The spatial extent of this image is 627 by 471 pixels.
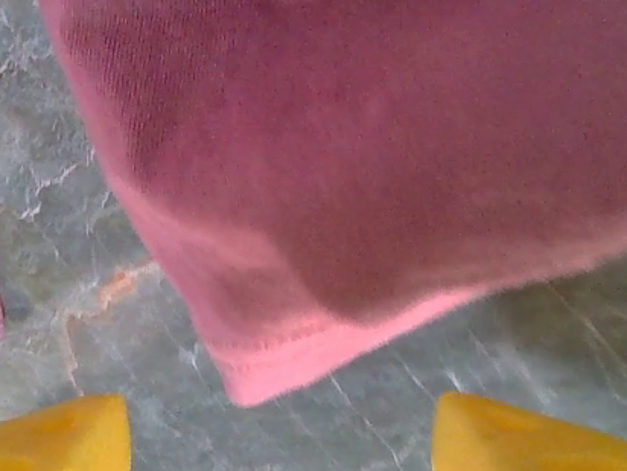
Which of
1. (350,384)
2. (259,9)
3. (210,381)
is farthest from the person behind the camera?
(210,381)

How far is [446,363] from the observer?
0.113 m

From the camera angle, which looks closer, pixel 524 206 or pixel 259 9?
pixel 524 206

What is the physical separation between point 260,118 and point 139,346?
0.101 meters

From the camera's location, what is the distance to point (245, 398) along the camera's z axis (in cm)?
12.4

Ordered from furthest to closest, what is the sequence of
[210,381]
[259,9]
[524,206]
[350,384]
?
[210,381] → [350,384] → [259,9] → [524,206]

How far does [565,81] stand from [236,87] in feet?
0.141

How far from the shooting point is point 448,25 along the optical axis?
0.063m

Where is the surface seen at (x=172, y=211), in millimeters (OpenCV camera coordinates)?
(-20, -4, 84)

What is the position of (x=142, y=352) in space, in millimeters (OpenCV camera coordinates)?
(-46, 31, 160)

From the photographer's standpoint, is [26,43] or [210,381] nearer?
[26,43]

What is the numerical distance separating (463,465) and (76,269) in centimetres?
11.1

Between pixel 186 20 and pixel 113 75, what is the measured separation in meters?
0.014

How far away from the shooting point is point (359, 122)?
6.8 centimetres

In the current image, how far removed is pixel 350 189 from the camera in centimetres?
7.0

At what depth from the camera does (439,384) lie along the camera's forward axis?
11.6 cm

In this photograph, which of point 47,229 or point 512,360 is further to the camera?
point 47,229

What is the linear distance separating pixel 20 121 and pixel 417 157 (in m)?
0.108

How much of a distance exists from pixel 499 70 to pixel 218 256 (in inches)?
1.87

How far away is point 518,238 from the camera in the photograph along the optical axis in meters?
0.064

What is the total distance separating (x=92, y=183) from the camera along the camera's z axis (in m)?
0.134

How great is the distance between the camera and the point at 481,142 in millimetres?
61

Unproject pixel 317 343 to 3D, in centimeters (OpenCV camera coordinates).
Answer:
(0.0, 1.7, 9.7)
